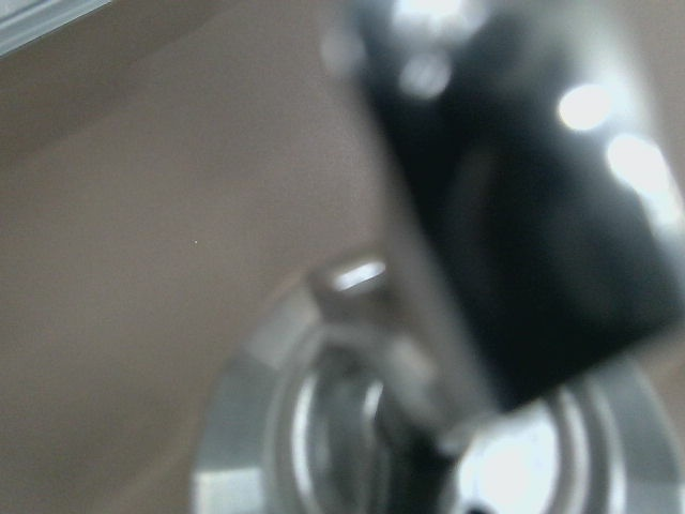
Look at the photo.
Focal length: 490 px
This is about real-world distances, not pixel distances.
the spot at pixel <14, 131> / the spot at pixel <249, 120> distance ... 12.0 centimeters
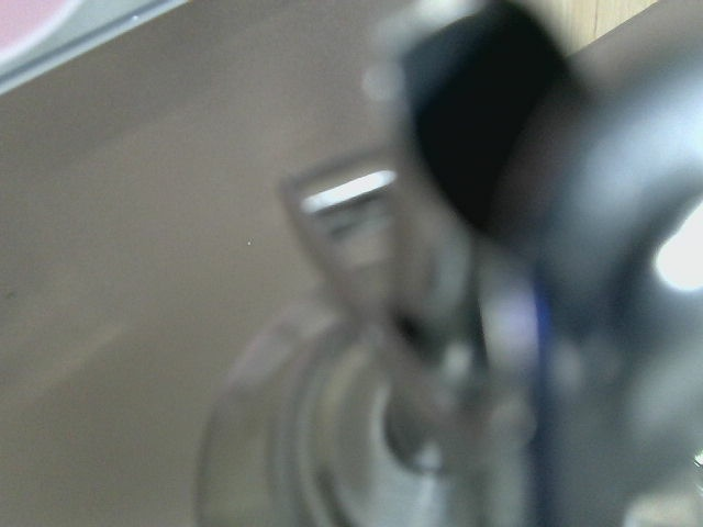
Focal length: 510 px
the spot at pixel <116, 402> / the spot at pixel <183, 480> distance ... 10.3 centimeters
